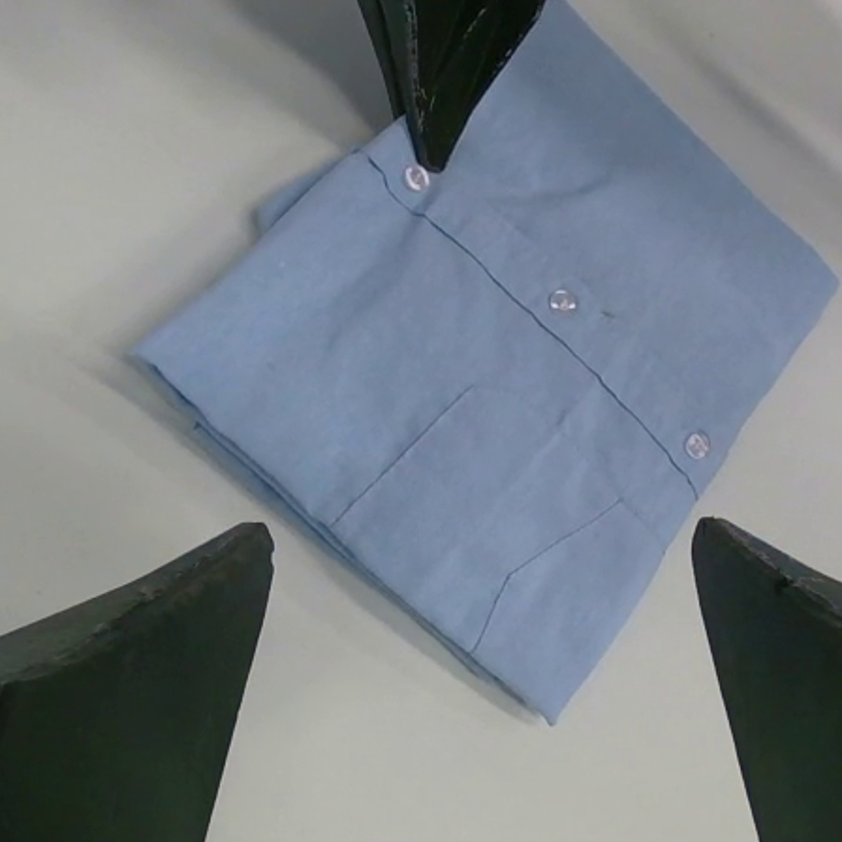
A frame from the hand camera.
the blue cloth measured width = 0.218 m.
